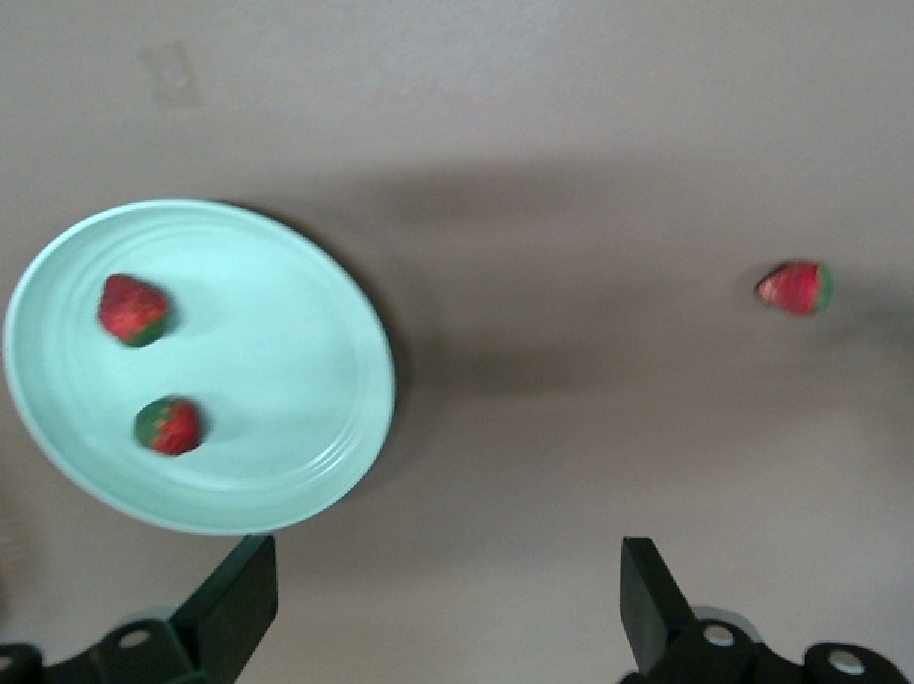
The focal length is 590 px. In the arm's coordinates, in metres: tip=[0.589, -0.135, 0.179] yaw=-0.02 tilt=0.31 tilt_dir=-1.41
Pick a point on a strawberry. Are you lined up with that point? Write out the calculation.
Strawberry: pixel (131, 314)
Going straight down, the gripper lands at: (448, 313)
Offset right in the image ≈ -0.156 m
Offset up in the image ≈ 0.019 m
Image right, in the arm's axes = (cos(yaw), sin(yaw)) = (cos(-0.02), sin(-0.02)) = (1.000, -0.020)
Image up, in the arm's axes = (-sin(yaw), cos(yaw)) = (0.020, 1.000)
Move = offset right × image right + offset up × image up = -0.156 × (1.000, -0.020) + 0.019 × (0.020, 1.000) = (-0.156, 0.022) m
New position = tip + move = (0.589, -0.135) + (-0.156, 0.022) = (0.433, -0.113) m
Distance to move = √((-0.156)² + 0.022²) = 0.158 m
Lined up (within 0.02 m)? 0.158 ≥ 0.02, so no
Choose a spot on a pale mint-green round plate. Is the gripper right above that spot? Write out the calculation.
Pale mint-green round plate: pixel (276, 345)
Going straight down, the gripper lands at: (448, 313)
Offset right in the image ≈ -0.097 m
Offset up in the image ≈ -0.013 m
Image right, in the arm's axes = (cos(yaw), sin(yaw)) = (cos(-0.02), sin(-0.02)) = (1.000, -0.020)
Image up, in the arm's axes = (-sin(yaw), cos(yaw)) = (0.020, 1.000)
Move = offset right × image right + offset up × image up = -0.097 × (1.000, -0.020) + (-0.013) × (0.020, 1.000) = (-0.097, -0.011) m
New position = tip + move = (0.589, -0.135) + (-0.097, -0.011) = (0.492, -0.146) m
Distance to move = √((-0.097)² + (-0.011)²) = 0.098 m
Lined up (within 0.02 m)? 0.098 ≥ 0.02, so no
